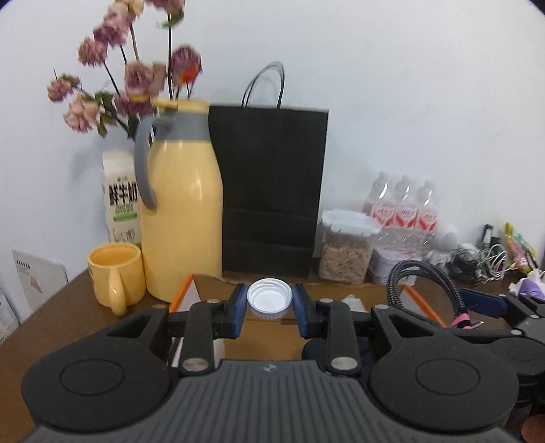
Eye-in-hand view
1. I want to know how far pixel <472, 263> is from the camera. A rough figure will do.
roughly 526 mm
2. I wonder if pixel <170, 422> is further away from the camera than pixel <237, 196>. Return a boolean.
false
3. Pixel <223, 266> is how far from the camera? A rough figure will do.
roughly 524 mm
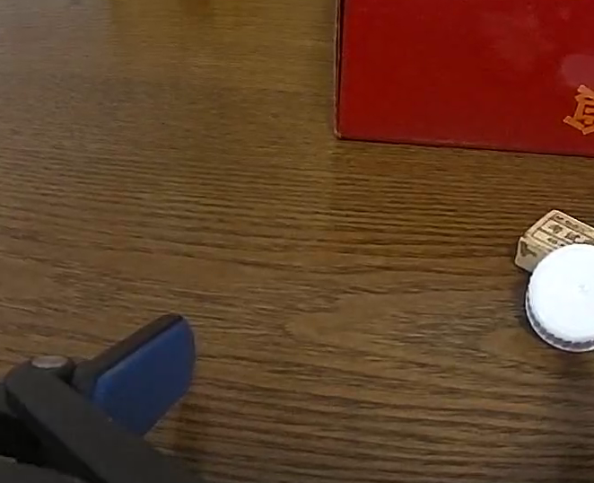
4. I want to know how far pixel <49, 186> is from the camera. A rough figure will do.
roughly 234 mm
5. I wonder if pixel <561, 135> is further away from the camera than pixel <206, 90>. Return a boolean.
false
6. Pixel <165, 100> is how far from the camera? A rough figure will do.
roughly 280 mm
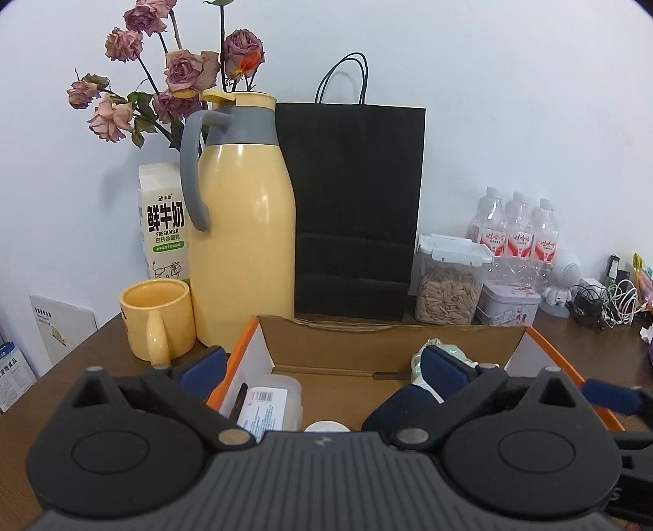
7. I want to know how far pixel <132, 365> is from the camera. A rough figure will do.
roughly 312 mm
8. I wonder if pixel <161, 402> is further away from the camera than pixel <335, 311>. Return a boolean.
false
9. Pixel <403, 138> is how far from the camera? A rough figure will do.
roughly 393 mm
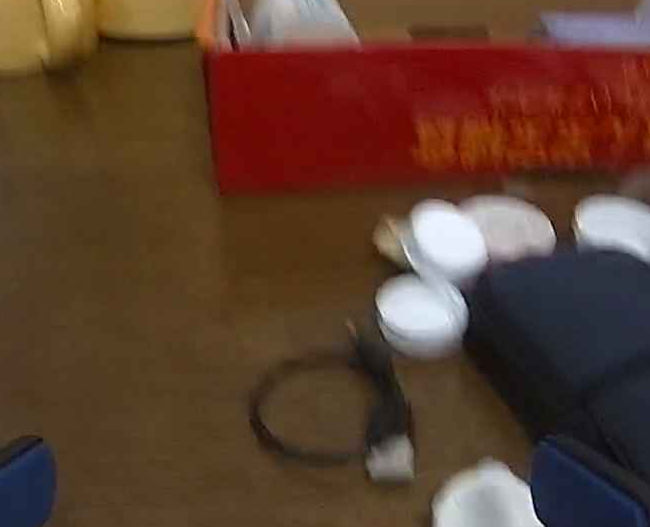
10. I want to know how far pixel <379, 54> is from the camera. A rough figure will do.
roughly 294 mm
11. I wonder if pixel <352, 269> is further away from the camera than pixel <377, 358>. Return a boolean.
true
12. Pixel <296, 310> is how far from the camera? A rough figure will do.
roughly 267 mm
